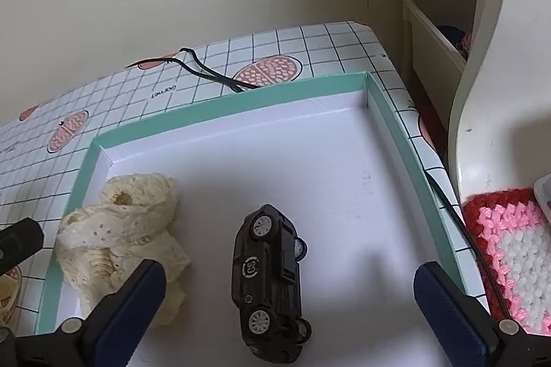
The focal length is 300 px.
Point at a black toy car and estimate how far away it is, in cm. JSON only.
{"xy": [269, 249], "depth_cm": 12.9}
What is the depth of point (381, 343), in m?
0.122
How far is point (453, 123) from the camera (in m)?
0.175
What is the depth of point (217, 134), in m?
0.225
